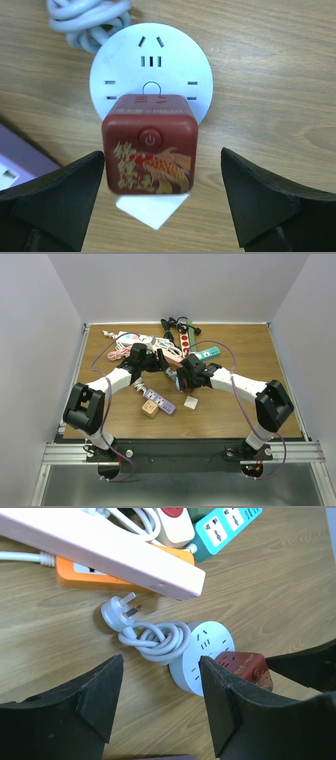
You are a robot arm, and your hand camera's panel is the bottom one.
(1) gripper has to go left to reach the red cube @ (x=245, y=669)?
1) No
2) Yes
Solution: 1
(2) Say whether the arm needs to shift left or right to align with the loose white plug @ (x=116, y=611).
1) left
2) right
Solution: 1
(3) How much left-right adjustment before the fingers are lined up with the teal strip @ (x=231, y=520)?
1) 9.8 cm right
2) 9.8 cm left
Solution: 1
